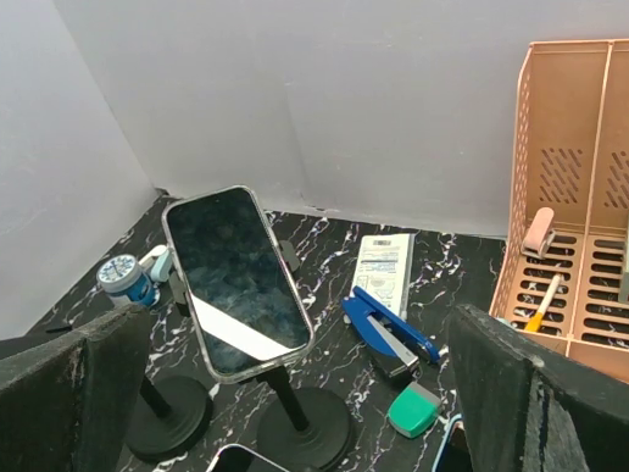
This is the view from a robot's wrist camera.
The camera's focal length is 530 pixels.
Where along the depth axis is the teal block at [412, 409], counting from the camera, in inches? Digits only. 22.2
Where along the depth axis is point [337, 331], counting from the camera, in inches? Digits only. 27.6
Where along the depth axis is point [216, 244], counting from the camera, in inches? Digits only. 15.5
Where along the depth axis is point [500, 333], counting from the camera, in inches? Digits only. 4.5
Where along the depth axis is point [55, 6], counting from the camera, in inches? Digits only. 35.0
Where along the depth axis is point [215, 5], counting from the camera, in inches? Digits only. 29.4
